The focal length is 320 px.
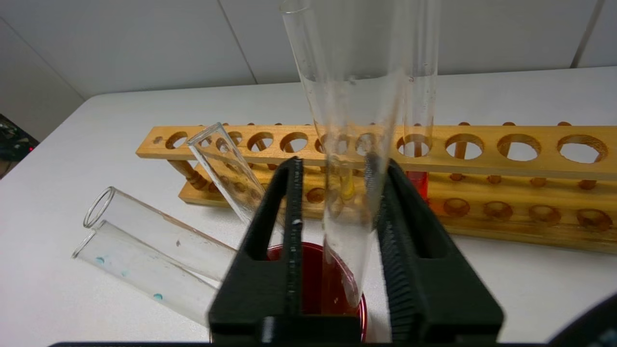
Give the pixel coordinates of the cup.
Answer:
[311,289]

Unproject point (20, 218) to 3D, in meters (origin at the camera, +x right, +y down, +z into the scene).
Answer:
(-0.388, 0.054, 0.416)

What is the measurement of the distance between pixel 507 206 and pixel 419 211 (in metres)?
0.151

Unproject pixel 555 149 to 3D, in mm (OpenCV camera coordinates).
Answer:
(139, -16, 176)

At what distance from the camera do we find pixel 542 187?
240 millimetres

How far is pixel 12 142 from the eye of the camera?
214.0 cm

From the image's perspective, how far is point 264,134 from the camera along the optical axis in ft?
0.837

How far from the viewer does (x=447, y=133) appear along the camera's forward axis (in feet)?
0.668

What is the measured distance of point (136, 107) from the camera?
54.4 cm

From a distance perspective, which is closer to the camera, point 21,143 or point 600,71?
point 600,71

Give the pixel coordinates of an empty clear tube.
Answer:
(355, 145)

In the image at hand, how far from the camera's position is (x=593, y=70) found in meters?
0.321

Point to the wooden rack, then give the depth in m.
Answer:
(505, 159), 0.181 m

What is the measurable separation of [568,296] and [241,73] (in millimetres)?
459

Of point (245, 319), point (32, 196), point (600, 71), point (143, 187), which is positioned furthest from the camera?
point (32, 196)

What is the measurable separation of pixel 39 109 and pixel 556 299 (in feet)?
3.277

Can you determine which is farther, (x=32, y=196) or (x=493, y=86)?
(x=32, y=196)

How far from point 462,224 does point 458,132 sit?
3.11 inches

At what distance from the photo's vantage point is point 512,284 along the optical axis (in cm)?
21.7

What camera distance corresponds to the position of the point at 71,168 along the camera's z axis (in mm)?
468
